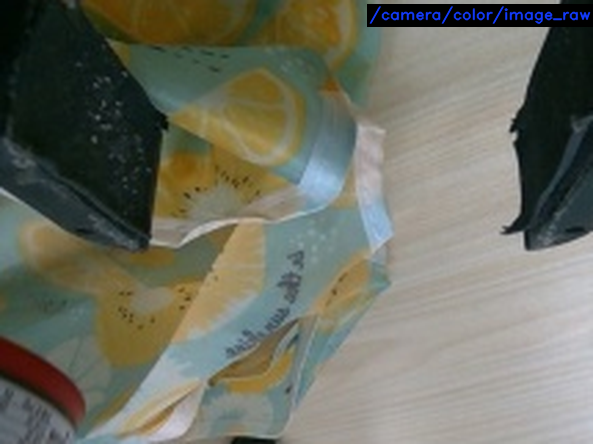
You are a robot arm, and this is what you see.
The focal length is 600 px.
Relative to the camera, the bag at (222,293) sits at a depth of 0.15 metres.
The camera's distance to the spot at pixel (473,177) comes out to 0.19 metres.
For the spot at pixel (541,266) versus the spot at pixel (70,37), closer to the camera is the spot at pixel (70,37).
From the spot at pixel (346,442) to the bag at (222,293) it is 0.22 metres.
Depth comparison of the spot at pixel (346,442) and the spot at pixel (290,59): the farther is the spot at pixel (346,442).
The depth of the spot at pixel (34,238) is 0.14 metres.
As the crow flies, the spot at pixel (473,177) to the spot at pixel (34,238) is 0.12 metres.
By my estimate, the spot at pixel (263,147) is 0.12 metres from the camera.
